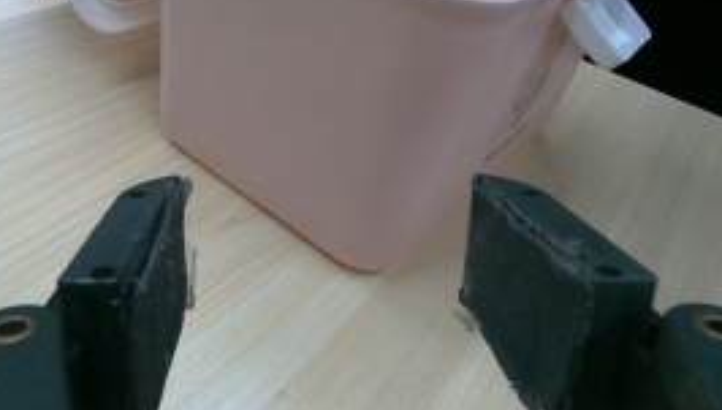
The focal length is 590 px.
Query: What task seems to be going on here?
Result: The gripper may be approaching a pink container to grasp or move it, though the photo alone doesn't make the task certain.
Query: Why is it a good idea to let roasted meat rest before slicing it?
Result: Resting helps the meat hold on to more of its juices when it is cut.
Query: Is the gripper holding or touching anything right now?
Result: No, the jaws are open and nothing is held between them.
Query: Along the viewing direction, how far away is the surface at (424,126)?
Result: 207 mm.
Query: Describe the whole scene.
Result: A pink container with rounded corners and pale clip-like pieces at its sides stands on a light wood-grain surface. Two dark, worn gripper jaws are open in the foreground, one on each side of the view. The top right corner of the photo is black.
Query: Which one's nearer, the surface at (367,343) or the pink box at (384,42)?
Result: The pink box at (384,42).
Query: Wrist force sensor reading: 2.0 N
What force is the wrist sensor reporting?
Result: 2.0 N
